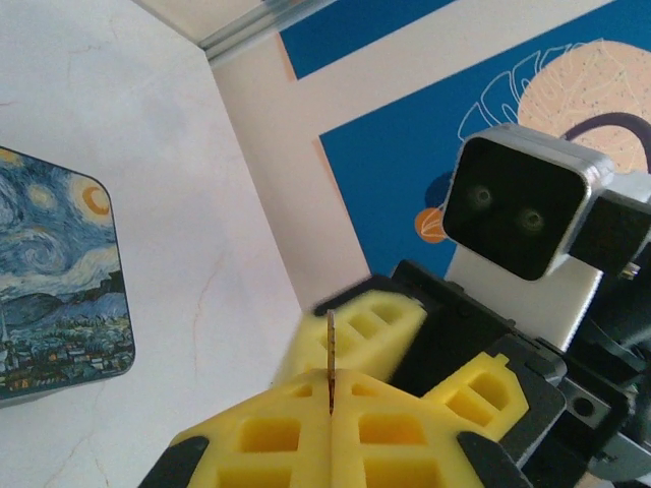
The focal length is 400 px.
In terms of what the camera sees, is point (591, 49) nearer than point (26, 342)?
No

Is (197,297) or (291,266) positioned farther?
(291,266)

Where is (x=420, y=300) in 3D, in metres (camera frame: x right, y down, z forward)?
(0.035, 0.022, 0.150)

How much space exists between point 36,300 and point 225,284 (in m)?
0.307

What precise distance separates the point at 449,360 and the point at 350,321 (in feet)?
0.160

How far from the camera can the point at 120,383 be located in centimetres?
31.1

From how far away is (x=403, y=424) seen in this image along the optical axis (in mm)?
71

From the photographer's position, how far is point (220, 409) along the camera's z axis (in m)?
0.409

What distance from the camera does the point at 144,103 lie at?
0.481m

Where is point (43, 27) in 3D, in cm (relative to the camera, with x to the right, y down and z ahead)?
(-26.4, -20.0, 37.0)

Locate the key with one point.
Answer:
[332, 344]

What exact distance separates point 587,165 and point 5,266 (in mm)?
245

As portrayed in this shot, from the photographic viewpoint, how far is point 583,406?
137mm

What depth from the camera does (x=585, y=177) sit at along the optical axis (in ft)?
0.383

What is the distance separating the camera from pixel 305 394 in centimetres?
8.1

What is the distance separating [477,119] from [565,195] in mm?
612

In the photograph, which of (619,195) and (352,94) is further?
(352,94)

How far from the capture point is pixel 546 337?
15.2 cm
